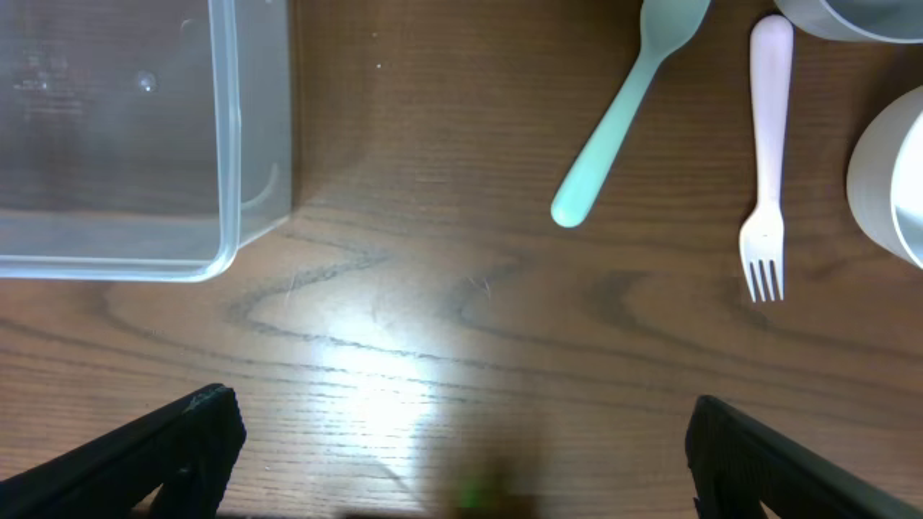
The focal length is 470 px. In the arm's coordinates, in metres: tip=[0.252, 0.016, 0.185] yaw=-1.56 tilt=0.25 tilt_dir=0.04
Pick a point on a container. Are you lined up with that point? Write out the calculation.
Container: at (146, 87)
Going straight down, the gripper lands at: (462, 256)
Error right in the picture ≈ -0.186 m
Error up in the picture ≈ 0.100 m
Picture right, in the arm's axes = (cos(yaw), sin(yaw)) = (cos(-1.56), sin(-1.56)) = (0.011, -1.000)
Picture up, in the arm's axes = (-sin(yaw), cos(yaw)) = (1.000, 0.011)
Move = error right * picture right + error up * picture up = -0.186 * (0.011, -1.000) + 0.100 * (1.000, 0.011) = (0.098, 0.187) m
Goal = tip + move = (0.252, 0.016) + (0.098, 0.187) = (0.350, 0.203) m
Distance to move = sqrt(0.098^2 + 0.187^2) = 0.211 m
Lined up (within 0.02 m)? 0.211 >= 0.02, so no
